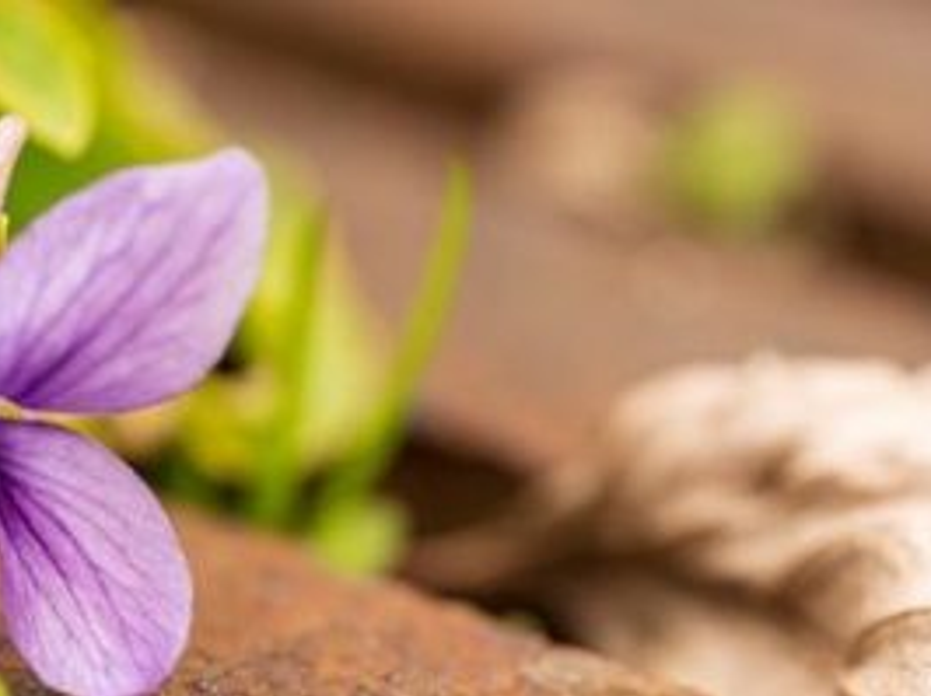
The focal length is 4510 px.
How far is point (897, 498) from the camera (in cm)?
17.7
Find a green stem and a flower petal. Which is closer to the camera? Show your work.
Green stem: pixel (407, 351), depth ≈ 19.7 cm
Flower petal: pixel (120, 288), depth ≈ 15.1 cm
Comparison: 15.1 < 19.7
Closer: flower petal
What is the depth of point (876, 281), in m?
0.263
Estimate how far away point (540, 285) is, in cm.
24.5
